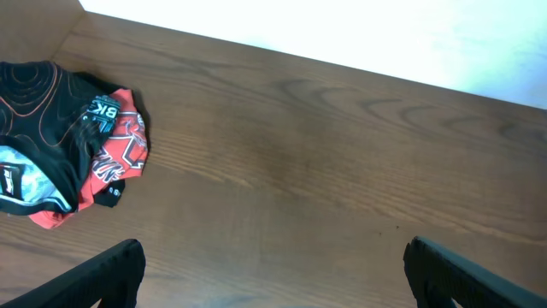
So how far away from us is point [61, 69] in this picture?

474 mm

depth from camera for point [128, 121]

521 mm

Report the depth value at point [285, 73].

665 mm

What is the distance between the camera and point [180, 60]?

657 mm

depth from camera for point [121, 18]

693 mm

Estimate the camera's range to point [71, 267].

468 mm

